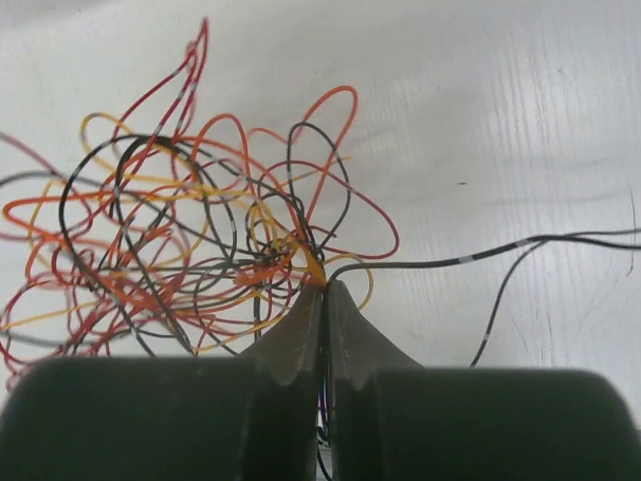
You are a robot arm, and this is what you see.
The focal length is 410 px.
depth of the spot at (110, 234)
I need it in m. 0.354 m or so.
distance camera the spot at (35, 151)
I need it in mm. Looks like 354 mm.
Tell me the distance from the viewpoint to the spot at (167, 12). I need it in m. Looks like 0.286 m.
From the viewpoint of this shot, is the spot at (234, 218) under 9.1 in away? No.
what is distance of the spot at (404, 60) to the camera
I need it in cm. Its depth is about 25.1 cm.
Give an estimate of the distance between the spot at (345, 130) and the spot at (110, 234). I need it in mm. Around 220 mm, point to point.
